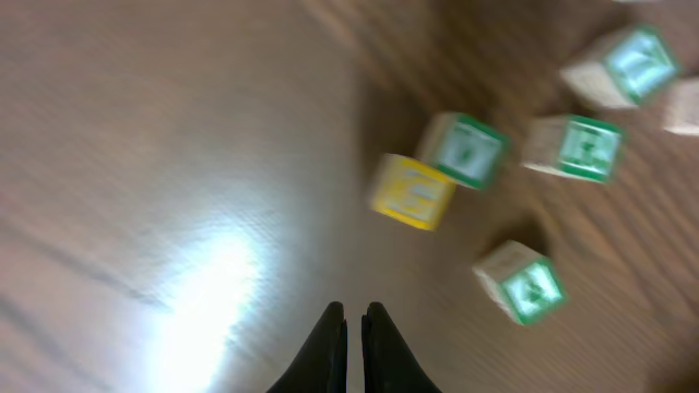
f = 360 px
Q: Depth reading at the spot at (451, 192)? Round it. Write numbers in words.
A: Twenty-one centimetres
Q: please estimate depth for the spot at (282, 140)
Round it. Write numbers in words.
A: Twenty centimetres
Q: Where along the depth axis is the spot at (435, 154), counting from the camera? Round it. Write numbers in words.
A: Eighteen centimetres
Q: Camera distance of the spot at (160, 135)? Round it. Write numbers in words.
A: Nineteen centimetres
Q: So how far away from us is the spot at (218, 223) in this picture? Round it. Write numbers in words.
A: Twenty centimetres
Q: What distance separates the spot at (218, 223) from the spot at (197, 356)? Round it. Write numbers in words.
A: Nine centimetres
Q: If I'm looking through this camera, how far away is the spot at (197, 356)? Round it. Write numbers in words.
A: Twenty-two centimetres
